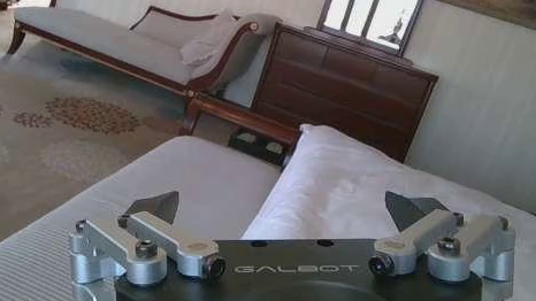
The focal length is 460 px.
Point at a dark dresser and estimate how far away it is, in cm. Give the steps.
Pixel: (321, 79)
Endpoints: (266, 64), (421, 116)
Span in the image = sqrt((421 - 266)^2 + (116 - 64)^2) = 163 px
True span: about 112.6 cm
Distance = focal length * true span / span in the image = 460 * 112.6 / 163 = 317.8 cm
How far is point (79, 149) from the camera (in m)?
2.338
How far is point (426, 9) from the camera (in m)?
3.413
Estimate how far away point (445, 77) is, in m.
3.448
